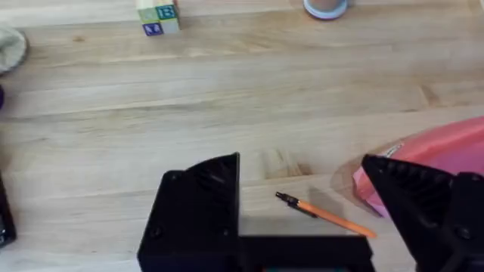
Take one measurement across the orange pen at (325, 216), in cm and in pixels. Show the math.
True span ≈ 14.5 cm
Edges: (276, 195), (374, 237)
Span in the image = √((374 - 276)² + (237 - 195)²) = 107 px
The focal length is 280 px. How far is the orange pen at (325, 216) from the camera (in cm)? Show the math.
Distance from the camera = focal length × true span / span in the image = 280 × 14.5 / 107 = 37.9 cm
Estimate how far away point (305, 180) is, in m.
0.409
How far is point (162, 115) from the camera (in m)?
0.446
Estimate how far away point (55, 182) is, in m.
0.409
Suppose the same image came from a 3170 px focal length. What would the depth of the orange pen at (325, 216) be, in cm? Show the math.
Distance from the camera = focal length × true span / span in the image = 3170 × 14.5 / 107 = 429.6 cm
